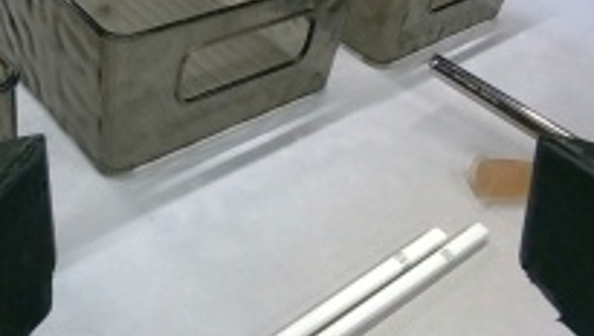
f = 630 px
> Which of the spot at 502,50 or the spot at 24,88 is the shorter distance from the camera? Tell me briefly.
That would be the spot at 24,88.
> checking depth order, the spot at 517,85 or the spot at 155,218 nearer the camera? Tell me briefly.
Going with the spot at 155,218.
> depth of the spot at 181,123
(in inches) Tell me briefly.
11.4 inches from the camera.
